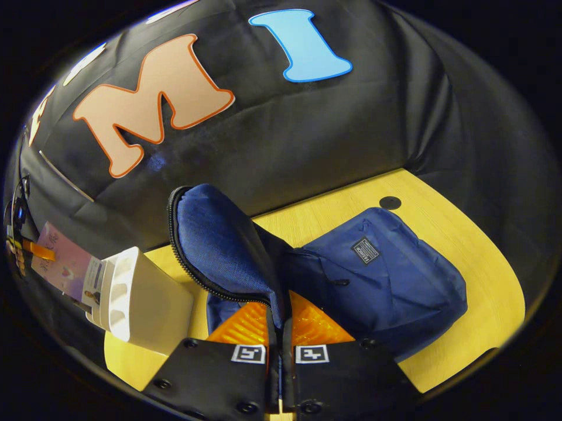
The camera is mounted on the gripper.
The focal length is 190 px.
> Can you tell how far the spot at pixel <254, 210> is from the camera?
Roughly 50.3 cm
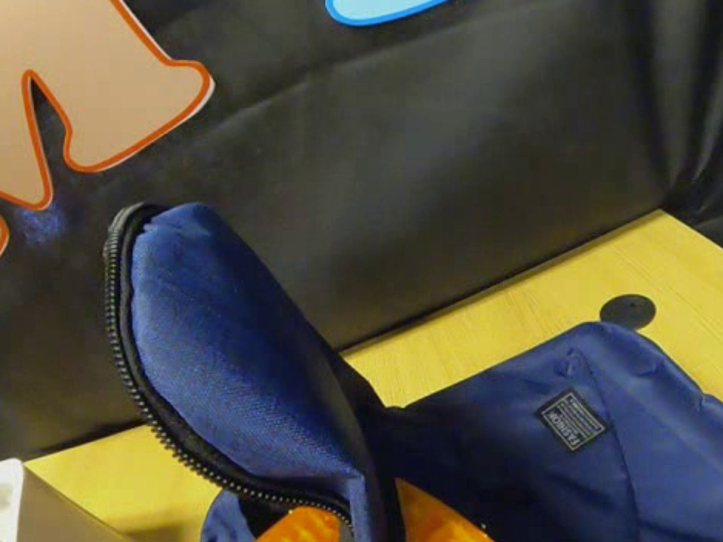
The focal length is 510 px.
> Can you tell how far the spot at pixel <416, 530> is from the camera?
Roughly 10.3 cm
